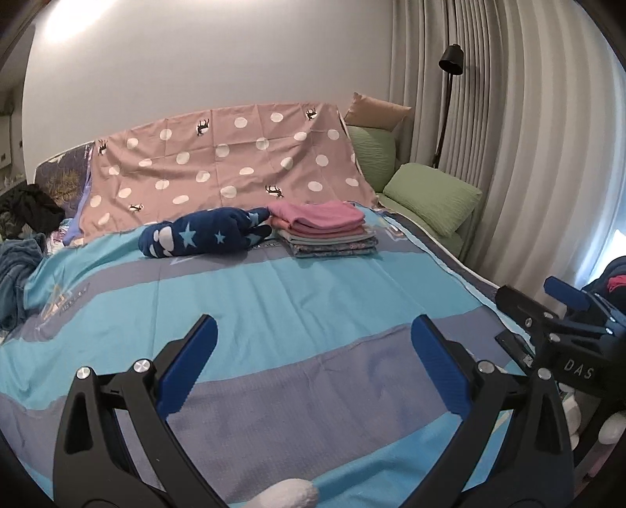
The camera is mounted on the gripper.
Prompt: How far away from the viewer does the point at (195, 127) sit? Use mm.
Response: 972 millimeters from the camera.

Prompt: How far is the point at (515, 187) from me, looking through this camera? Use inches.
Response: Its depth is about 31.5 inches.

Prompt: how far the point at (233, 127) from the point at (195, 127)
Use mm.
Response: Just about 195 millimeters.

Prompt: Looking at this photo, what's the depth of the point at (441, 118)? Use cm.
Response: It's 107.0 centimeters away.

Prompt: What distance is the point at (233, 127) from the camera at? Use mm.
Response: It's 1036 millimeters away.

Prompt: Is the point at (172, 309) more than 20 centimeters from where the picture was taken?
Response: yes

